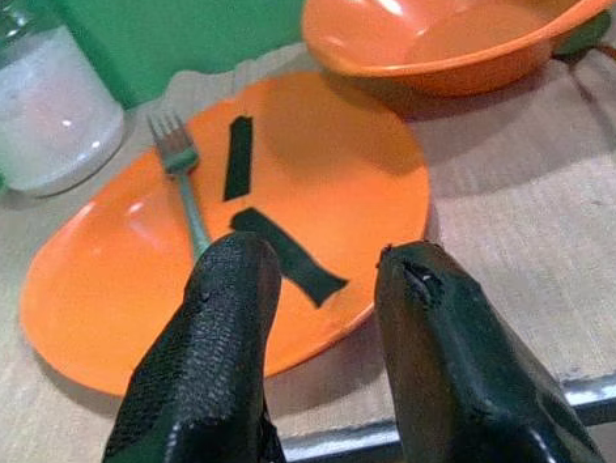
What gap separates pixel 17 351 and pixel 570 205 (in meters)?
0.277

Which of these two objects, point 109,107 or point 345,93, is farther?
point 109,107

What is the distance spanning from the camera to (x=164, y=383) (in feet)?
0.204

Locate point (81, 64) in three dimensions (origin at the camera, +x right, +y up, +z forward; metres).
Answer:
(-0.167, 0.123, 0.381)

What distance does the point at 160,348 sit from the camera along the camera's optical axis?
68 mm

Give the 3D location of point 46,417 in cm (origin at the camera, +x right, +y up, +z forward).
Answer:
(-12.0, -8.5, 24.0)

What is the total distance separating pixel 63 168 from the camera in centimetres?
37.5

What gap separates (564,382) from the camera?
0.177 meters

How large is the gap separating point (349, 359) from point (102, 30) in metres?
0.340

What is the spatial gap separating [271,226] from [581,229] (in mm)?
138

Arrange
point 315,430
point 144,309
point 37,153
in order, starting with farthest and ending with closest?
1. point 37,153
2. point 144,309
3. point 315,430

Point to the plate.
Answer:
(342, 157)

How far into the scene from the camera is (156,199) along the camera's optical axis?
0.326m

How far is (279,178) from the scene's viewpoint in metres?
0.297

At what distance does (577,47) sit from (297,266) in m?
0.187

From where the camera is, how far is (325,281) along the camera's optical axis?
229 millimetres

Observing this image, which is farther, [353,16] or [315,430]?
[353,16]

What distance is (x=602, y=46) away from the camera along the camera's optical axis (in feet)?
0.912
